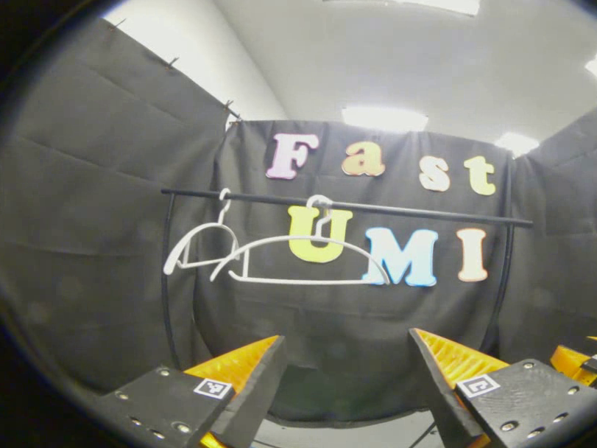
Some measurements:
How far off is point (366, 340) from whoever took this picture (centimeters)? 100
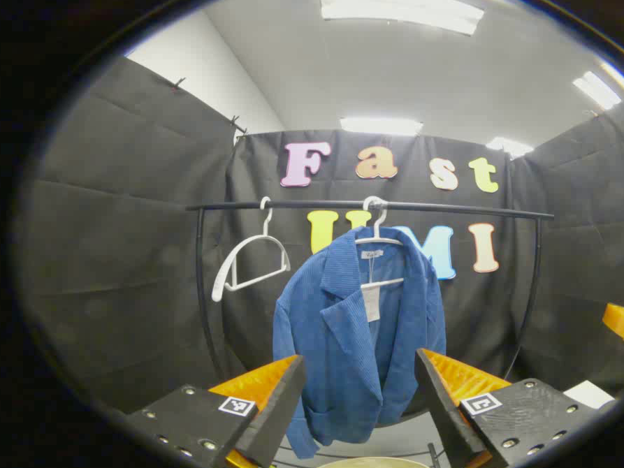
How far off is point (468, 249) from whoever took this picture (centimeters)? 99
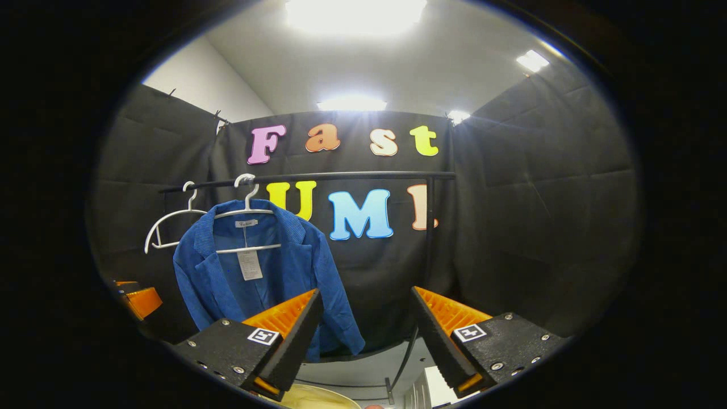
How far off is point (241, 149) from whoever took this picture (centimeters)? 108
